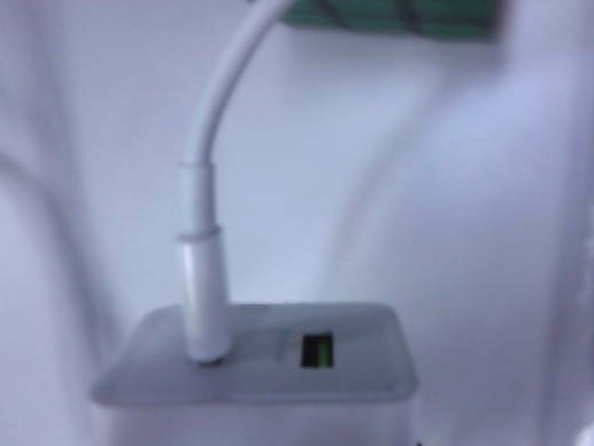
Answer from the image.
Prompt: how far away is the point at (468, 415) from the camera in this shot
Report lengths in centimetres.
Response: About 13.8 centimetres from the camera.

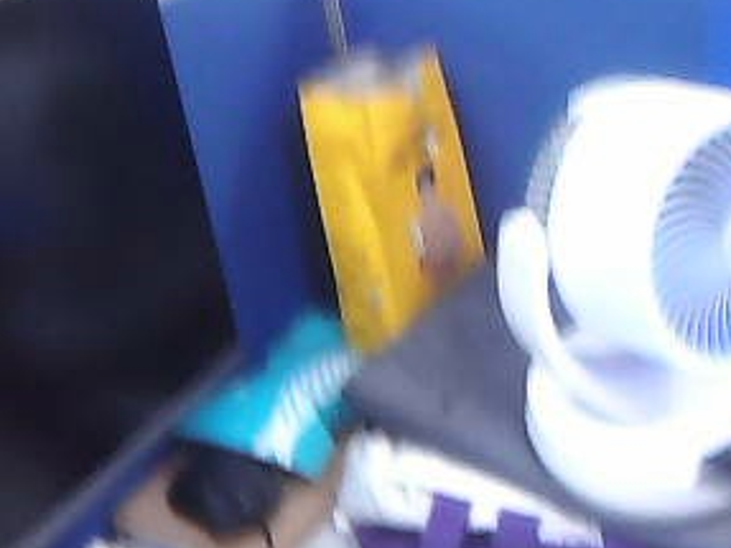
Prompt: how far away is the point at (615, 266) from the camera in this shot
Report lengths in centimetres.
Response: About 78.1 centimetres from the camera.

